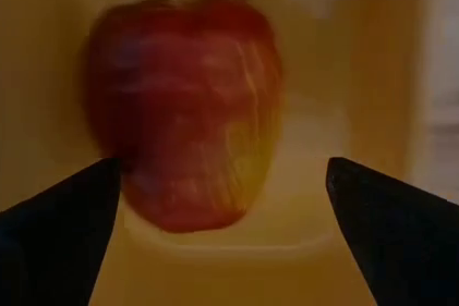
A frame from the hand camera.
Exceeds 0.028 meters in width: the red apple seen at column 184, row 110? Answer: Yep.
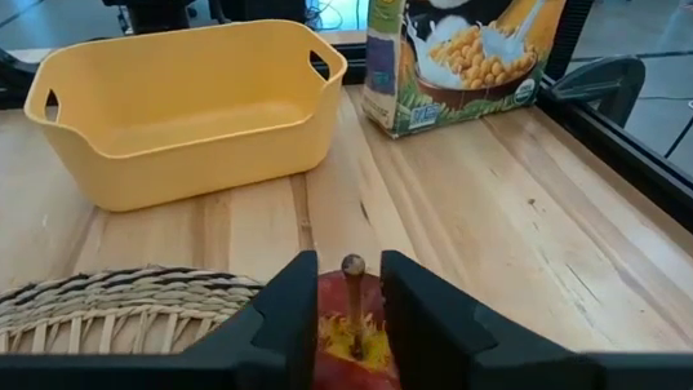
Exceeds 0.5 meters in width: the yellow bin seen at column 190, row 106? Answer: Nope.
